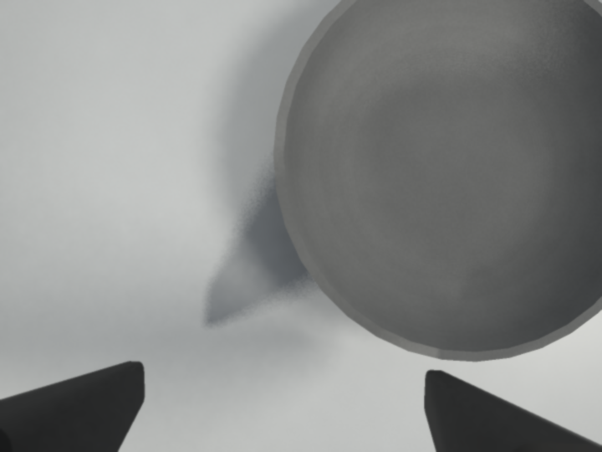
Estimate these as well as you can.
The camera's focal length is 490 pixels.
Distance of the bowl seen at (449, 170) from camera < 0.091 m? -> No
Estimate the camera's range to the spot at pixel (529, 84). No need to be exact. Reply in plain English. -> The z-distance from the camera to the spot at pixel (529, 84) is 0.17 m.
